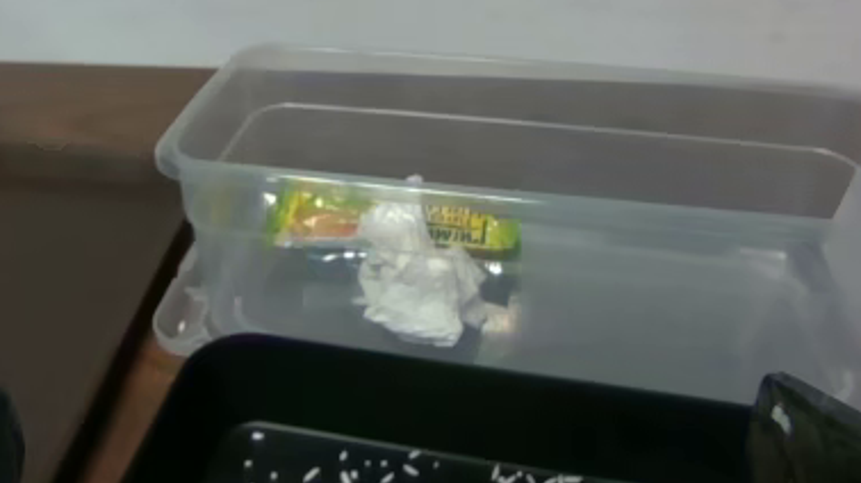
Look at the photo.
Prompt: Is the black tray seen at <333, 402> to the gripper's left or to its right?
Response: Left.

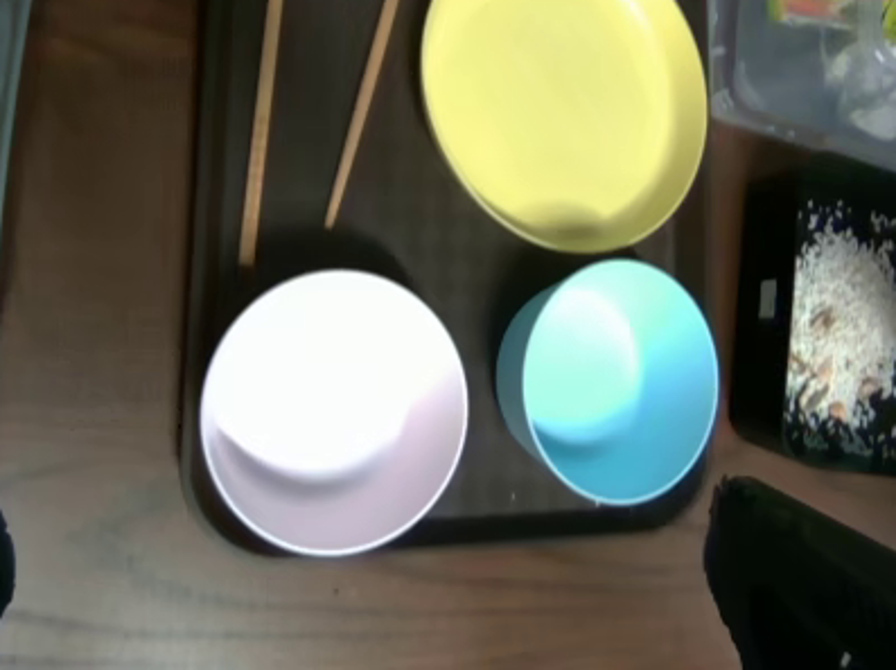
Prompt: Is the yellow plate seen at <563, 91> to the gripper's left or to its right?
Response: Right.

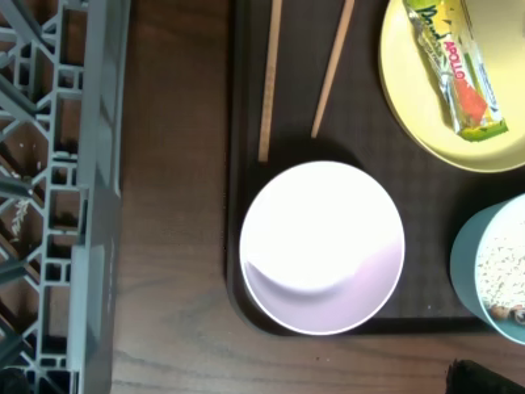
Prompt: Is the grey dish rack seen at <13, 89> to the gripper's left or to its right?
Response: Left.

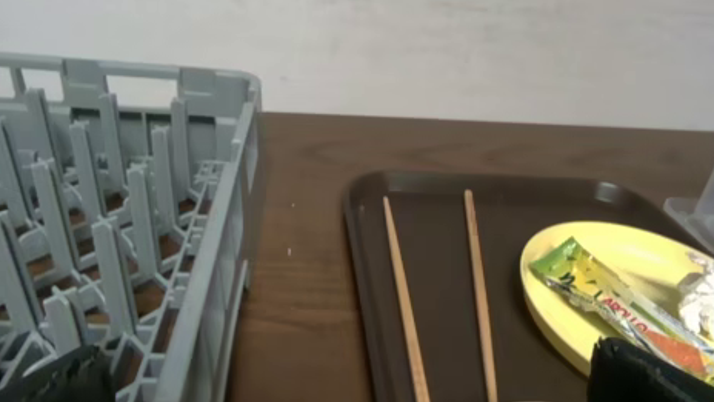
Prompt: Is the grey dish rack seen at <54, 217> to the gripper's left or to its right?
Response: Left.

